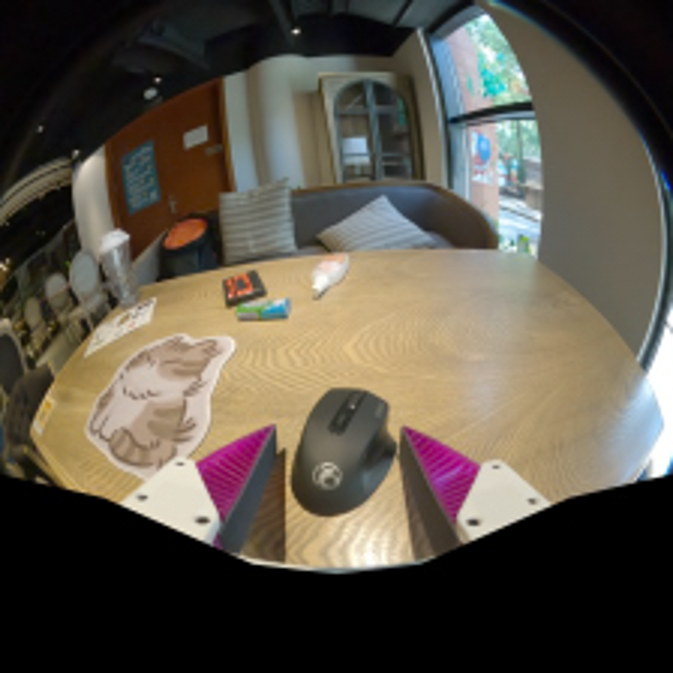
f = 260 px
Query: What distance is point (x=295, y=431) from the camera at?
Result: About 234 millimetres.
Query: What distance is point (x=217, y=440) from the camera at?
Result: About 228 millimetres.
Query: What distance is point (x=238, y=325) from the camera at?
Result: About 400 millimetres.
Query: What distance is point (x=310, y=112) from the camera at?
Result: About 1916 millimetres.
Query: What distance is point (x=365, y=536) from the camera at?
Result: About 147 millimetres.
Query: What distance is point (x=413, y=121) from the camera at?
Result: About 1762 millimetres.
